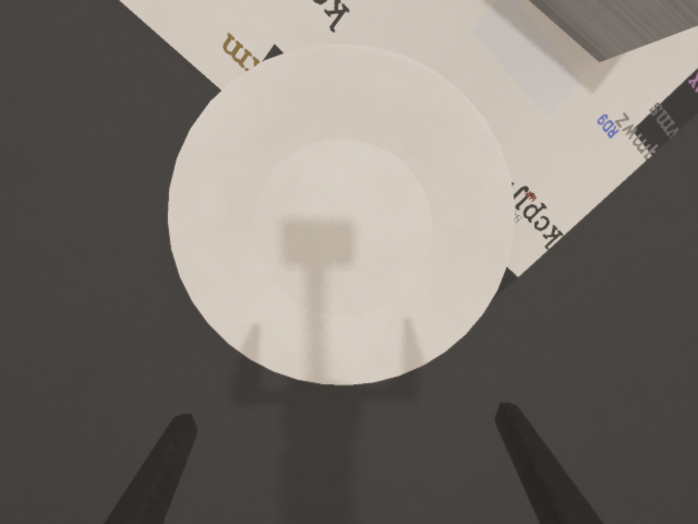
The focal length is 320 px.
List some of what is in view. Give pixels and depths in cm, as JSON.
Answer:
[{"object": "plate", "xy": [341, 214], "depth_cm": 21.9}]

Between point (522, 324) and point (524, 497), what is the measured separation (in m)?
0.19

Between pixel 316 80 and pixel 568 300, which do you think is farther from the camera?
pixel 568 300

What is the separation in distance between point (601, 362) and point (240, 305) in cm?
29.3

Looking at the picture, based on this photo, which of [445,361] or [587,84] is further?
[445,361]

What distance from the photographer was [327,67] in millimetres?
177

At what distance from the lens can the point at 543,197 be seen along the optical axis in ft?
0.72

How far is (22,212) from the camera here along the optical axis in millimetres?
223

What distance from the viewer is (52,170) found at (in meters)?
0.21

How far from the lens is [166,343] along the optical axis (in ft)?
0.84

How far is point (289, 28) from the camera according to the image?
0.19 metres

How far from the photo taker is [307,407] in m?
0.28

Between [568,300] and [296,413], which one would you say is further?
[296,413]

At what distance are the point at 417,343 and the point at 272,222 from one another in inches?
5.30

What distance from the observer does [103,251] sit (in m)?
0.23

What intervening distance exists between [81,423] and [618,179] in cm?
46.3

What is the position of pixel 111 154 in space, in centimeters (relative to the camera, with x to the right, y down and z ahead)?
(-15.6, -7.1, 21.2)

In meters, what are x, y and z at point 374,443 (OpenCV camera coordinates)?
(0.023, 0.164, 0.290)
